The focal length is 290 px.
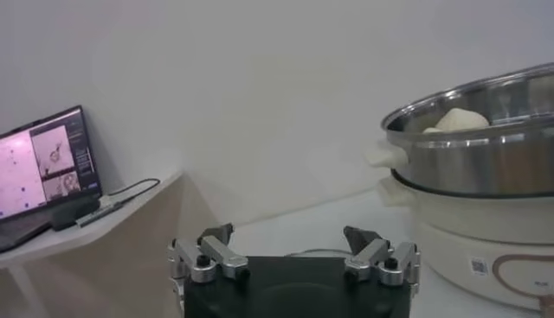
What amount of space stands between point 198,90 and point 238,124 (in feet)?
0.445

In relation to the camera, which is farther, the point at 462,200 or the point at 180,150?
the point at 180,150

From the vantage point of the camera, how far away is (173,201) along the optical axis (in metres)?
0.817

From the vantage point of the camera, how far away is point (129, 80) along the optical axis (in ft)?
2.471

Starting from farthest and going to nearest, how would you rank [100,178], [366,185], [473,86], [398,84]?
[100,178] > [366,185] > [398,84] > [473,86]

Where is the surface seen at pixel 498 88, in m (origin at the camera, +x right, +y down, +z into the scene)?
(0.351, -0.115, 0.450)

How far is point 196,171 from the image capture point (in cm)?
78.7

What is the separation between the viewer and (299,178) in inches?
29.66

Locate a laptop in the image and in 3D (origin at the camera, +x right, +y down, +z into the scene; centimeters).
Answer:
[47, 163], at (-64.8, 1.0, 79.0)

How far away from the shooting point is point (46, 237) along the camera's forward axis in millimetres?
530

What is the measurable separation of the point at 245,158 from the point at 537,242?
59.6 centimetres

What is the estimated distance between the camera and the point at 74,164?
775mm

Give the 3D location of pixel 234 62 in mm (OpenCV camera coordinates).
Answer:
(-110, -243, 707)

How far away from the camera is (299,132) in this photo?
0.725 metres

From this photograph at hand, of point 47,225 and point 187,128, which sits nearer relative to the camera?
point 47,225

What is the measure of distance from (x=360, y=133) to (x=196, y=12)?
19.67 inches

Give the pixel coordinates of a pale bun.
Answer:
(459, 119)

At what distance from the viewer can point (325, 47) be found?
2.201ft

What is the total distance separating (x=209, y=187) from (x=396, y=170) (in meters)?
0.526
